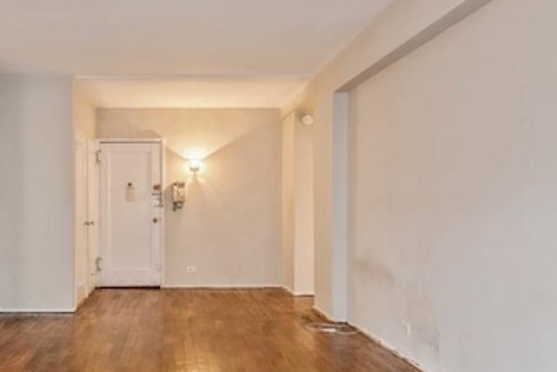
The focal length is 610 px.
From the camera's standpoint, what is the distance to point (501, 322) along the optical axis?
3.44 metres

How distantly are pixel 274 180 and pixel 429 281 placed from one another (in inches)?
190

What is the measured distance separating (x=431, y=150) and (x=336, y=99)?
6.67 ft

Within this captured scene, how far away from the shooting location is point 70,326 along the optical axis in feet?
19.0

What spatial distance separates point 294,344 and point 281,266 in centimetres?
373

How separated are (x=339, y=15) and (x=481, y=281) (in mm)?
2290

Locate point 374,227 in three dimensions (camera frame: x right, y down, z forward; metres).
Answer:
(0.83, 0.37, 5.47)

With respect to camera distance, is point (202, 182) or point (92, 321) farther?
point (202, 182)

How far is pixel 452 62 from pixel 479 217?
1069mm

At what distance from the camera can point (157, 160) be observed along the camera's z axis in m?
8.67

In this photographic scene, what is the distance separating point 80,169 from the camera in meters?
7.34

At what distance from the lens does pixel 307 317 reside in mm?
6524

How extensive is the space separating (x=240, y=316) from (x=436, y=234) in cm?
297

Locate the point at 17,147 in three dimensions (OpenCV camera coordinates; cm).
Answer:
(-289, -43, 648)

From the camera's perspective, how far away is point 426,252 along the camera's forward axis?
14.4ft

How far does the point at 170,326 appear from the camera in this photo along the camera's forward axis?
19.4 ft

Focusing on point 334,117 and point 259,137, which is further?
point 259,137

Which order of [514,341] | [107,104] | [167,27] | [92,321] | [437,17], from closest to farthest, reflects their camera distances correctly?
[514,341]
[437,17]
[167,27]
[92,321]
[107,104]

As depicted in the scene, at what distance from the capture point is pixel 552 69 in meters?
3.06

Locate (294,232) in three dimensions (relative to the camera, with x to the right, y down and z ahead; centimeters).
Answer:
(20, 64, 825)

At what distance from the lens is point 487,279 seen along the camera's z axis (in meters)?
3.58

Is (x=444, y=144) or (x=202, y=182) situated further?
(x=202, y=182)

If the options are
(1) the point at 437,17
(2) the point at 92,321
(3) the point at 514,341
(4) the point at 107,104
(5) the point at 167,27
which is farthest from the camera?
(4) the point at 107,104
